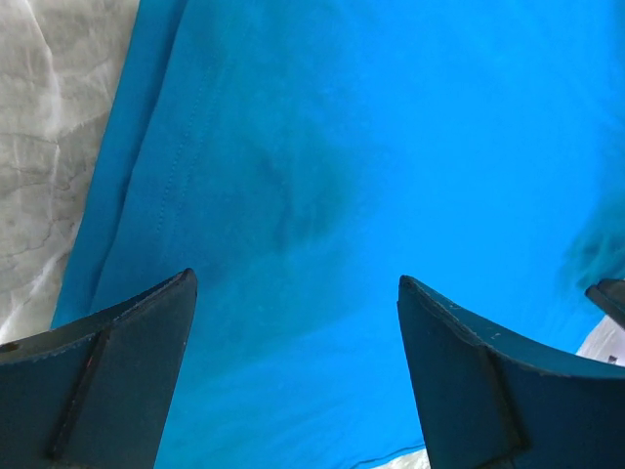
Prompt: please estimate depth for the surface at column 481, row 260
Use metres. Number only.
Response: 0.292

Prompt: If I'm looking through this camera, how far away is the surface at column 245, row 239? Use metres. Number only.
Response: 0.170

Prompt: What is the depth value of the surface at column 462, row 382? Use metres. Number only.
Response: 0.086

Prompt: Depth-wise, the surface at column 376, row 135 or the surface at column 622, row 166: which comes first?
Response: surface at column 376, row 135

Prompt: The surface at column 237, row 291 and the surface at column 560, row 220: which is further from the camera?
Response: surface at column 560, row 220

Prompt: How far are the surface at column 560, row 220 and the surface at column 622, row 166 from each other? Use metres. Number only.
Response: 0.098

